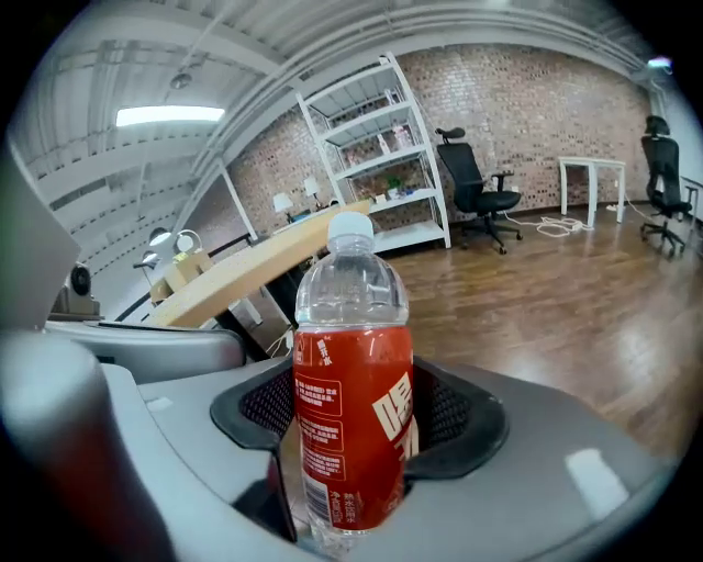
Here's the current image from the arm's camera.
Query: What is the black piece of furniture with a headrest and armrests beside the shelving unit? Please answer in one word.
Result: Chair
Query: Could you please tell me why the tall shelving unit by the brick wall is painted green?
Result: It's actually white, not green.
Query: Who is nearer to the camera, the surface at (x=430, y=392) or the surface at (x=317, y=152)?
Result: The surface at (x=430, y=392).
Query: Which is the more distant of the surface at (x=258, y=161) and the spot at (x=353, y=406)?
Result: The surface at (x=258, y=161).
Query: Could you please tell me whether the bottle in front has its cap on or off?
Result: The bottle's cap is on.
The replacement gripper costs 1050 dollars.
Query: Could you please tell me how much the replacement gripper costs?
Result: The replacement gripper costs 1050 dollars.
